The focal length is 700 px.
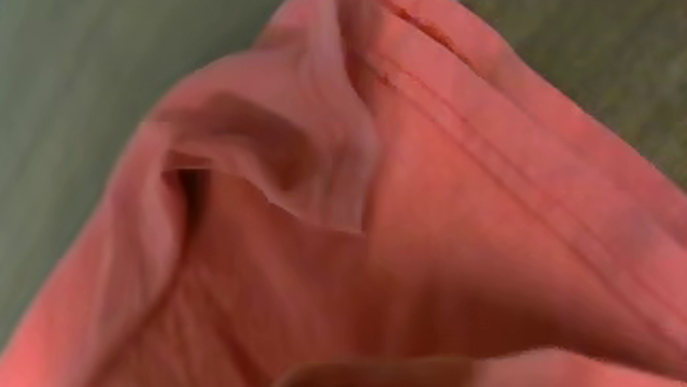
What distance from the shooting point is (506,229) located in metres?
0.202

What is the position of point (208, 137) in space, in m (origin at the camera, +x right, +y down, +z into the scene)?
(-0.049, -0.020, 0.250)

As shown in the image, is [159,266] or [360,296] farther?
[159,266]

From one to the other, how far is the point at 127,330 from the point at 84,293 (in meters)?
0.030

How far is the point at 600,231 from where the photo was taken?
188mm

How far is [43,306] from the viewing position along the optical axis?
314 mm

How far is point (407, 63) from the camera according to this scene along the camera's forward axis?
0.225 m

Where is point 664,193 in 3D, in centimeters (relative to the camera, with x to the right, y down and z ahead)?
(7.8, 0.0, 18.2)

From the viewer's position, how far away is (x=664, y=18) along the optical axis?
0.619 feet

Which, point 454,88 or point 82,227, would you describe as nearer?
point 454,88

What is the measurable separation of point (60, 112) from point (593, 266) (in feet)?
0.871

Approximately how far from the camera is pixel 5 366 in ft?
1.074

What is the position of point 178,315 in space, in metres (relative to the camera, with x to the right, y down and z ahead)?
(-0.067, 0.049, 0.272)

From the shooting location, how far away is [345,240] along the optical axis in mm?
232

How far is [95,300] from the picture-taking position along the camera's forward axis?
29.5cm

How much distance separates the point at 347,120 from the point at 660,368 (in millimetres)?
111

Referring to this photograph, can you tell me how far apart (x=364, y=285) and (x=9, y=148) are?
0.802ft

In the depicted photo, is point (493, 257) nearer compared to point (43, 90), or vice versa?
point (493, 257)

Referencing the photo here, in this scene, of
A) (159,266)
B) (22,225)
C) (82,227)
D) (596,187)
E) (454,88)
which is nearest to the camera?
(596,187)

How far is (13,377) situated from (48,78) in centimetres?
15.6

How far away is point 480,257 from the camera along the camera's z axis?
20.7 centimetres

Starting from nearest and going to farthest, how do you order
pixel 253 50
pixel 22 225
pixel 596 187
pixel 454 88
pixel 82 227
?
pixel 596 187 < pixel 454 88 < pixel 253 50 < pixel 82 227 < pixel 22 225

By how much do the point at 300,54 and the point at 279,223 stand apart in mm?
59
